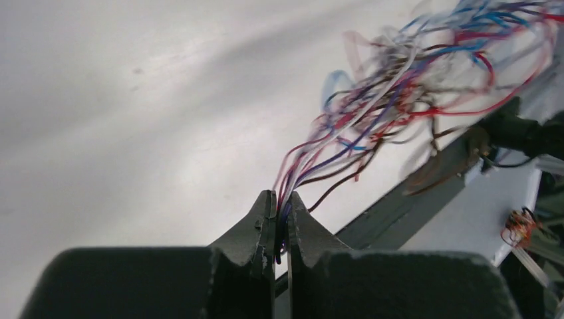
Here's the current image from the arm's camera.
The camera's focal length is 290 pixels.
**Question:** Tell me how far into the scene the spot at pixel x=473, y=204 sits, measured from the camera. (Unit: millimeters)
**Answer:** 640

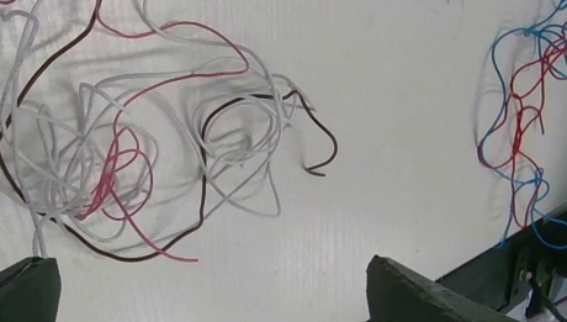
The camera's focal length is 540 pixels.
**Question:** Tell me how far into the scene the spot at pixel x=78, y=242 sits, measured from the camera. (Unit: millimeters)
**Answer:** 244

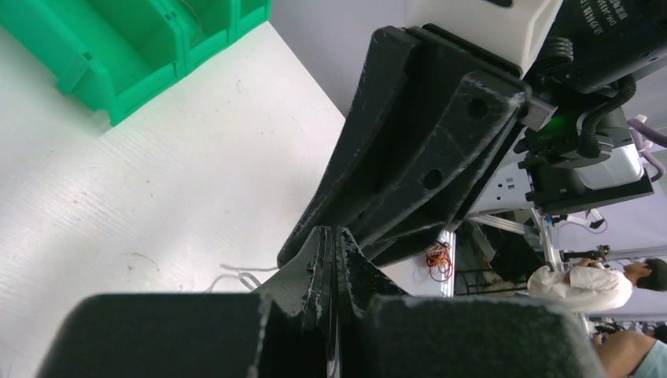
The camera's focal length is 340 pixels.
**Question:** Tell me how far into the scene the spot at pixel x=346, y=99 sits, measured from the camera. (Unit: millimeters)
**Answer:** 794

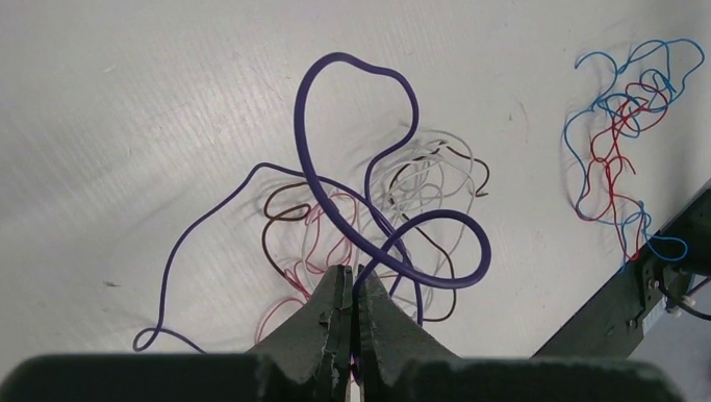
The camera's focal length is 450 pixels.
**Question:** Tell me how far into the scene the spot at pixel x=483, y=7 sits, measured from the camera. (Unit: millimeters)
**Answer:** 330

